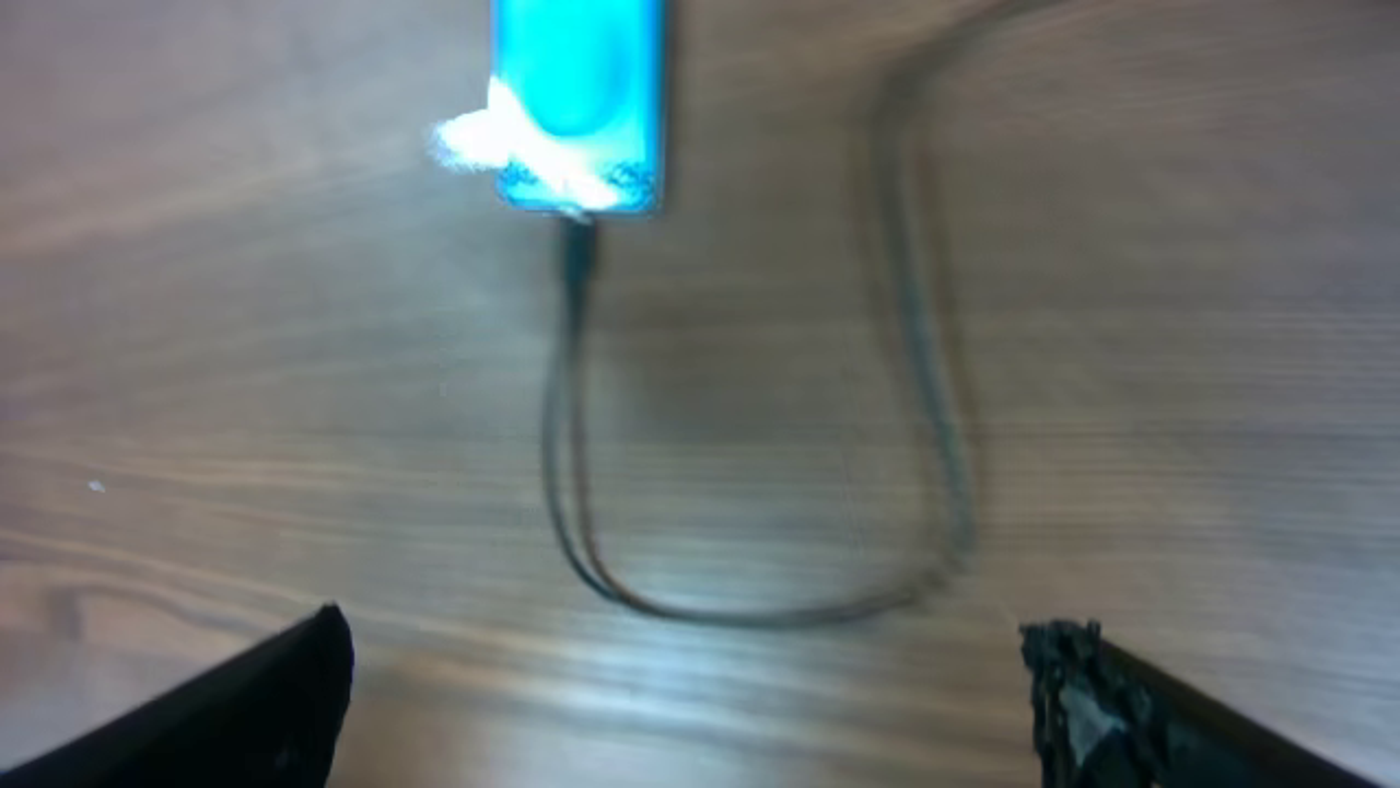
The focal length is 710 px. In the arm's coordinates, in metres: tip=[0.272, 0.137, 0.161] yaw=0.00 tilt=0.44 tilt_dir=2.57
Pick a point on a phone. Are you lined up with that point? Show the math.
Phone: at (580, 47)
Where the gripper would land: (873, 403)
Gap right in the picture ≈ -0.111 m
Gap up in the picture ≈ 0.127 m
Picture right, in the arm's axes = (cos(yaw), sin(yaw)) = (cos(0.00), sin(0.00)) = (1.000, 0.000)
Picture up, in the arm's axes = (-sin(yaw), cos(yaw)) = (0.000, 1.000)
Move = gap right × picture right + gap up × picture up = -0.111 × (1.000, 0.000) + 0.127 × (0.000, 1.000) = (-0.111, 0.127) m
Target = tip + move = (0.272, 0.137) + (-0.111, 0.127) = (0.161, 0.264) m
Length of the move = √((-0.111)² + 0.127²) = 0.169 m
Lined up (within 0.02 m)? 0.169 ≥ 0.02, so no
